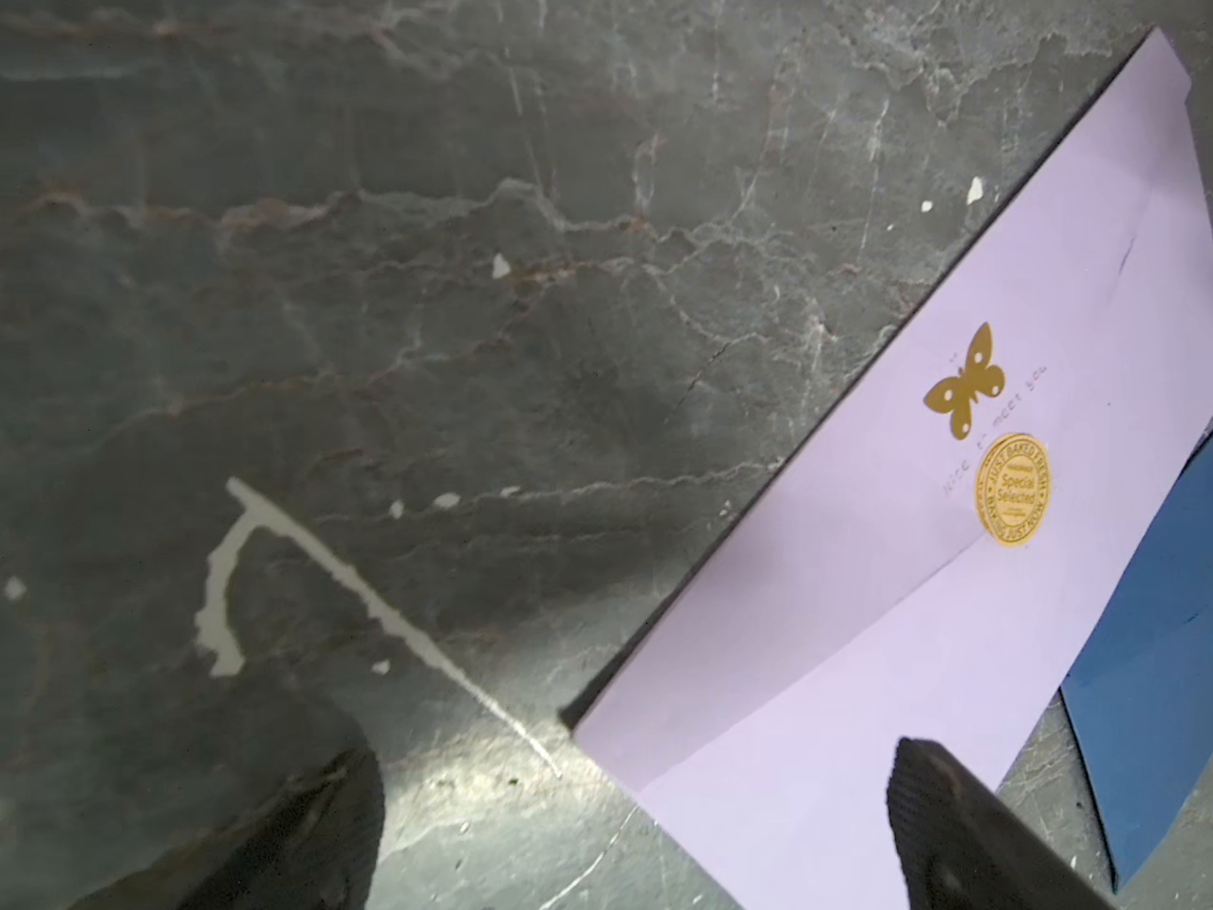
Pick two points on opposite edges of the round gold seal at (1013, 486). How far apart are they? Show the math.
True size ≈ 2.7 cm
Opposite edges: (1013, 434), (1013, 544)
Size in the image = 544 - 434 = 110 px
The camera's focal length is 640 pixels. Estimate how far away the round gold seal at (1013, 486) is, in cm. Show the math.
Depth = focal length · true size / size in the image = 640 · 2.7 / 110 = 15.7 cm
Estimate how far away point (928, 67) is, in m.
0.133
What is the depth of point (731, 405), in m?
0.119
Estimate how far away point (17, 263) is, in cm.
7.2
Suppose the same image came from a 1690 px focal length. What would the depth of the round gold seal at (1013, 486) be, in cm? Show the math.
Depth = focal length · true size / size in the image = 1690 · 2.7 / 110 = 41.5 cm
